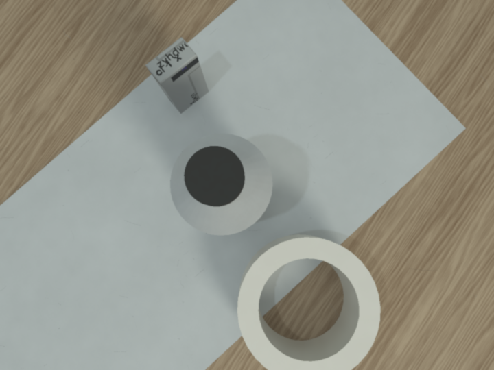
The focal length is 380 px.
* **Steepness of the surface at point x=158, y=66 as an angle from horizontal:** 0°
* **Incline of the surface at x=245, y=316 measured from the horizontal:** 0°
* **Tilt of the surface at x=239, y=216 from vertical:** 31°
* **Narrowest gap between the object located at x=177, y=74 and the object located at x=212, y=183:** 2.1in
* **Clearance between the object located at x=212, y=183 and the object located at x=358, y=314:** 0.9in
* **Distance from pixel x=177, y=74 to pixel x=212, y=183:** 4.8in
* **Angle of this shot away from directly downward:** 5°
